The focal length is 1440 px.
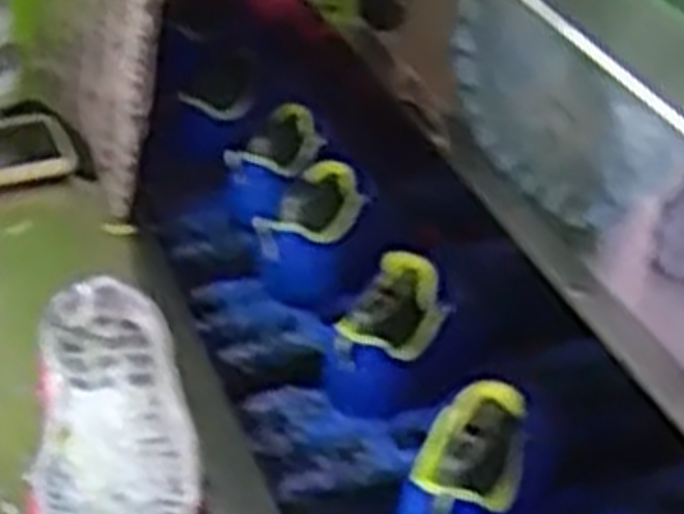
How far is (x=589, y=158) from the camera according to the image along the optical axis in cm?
112.9

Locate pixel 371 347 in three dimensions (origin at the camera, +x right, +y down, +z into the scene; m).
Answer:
(0.019, 0.058, 0.912)

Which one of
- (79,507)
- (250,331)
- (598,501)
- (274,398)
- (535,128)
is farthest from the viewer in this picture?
(535,128)

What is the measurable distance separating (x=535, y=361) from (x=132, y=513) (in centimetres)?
31.4

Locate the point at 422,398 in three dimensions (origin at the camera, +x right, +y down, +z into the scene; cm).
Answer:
(5.2, 9.2, 92.9)

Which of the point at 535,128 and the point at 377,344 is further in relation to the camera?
the point at 535,128

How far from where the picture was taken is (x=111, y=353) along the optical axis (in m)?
0.899

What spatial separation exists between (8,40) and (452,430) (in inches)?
26.78

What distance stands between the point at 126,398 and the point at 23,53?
22.09 inches

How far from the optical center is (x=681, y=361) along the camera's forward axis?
1.274 m

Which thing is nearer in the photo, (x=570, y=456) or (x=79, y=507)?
(x=79, y=507)

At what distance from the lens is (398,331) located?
0.918 m

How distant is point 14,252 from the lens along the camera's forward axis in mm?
1130

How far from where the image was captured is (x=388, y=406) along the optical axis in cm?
92.9

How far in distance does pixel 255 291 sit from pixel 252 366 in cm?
7.6

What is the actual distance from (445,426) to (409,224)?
289mm

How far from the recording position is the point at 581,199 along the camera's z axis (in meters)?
1.150

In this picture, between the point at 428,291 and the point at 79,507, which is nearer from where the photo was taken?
the point at 79,507

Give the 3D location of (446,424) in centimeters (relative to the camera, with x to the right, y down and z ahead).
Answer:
(6.0, 9.6, 82.1)

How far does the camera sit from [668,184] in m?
1.119

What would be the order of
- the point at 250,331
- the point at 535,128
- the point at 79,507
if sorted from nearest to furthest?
the point at 79,507 → the point at 250,331 → the point at 535,128

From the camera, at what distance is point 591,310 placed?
1134 mm

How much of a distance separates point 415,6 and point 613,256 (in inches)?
18.24
